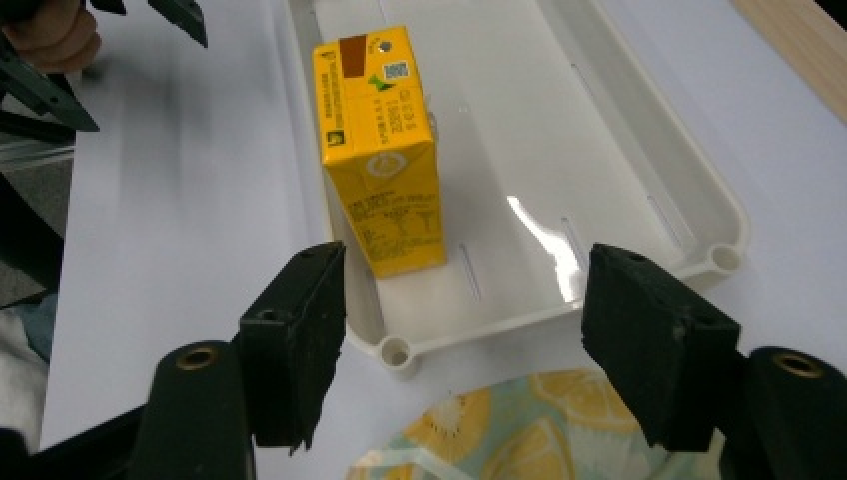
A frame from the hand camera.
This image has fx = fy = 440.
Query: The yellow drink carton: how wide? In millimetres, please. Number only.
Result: 40
